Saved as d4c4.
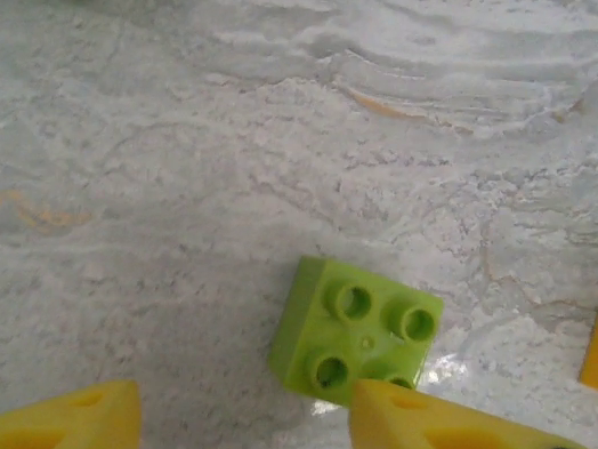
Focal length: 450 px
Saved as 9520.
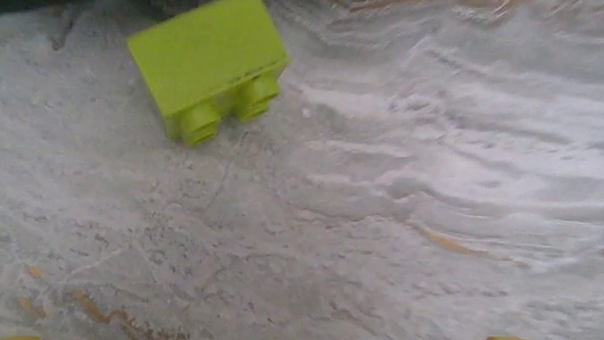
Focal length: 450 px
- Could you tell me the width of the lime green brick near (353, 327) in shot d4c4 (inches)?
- 1.4 inches
